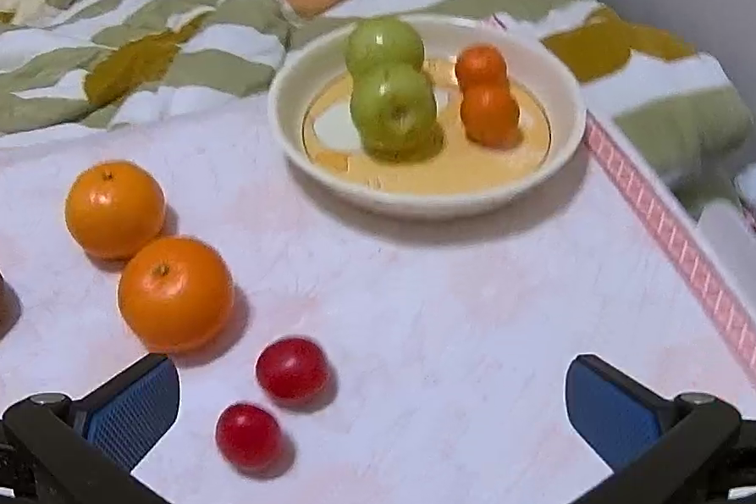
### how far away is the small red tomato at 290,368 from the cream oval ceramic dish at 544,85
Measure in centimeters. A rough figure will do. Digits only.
27

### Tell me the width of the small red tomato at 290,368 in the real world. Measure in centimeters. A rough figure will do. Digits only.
3

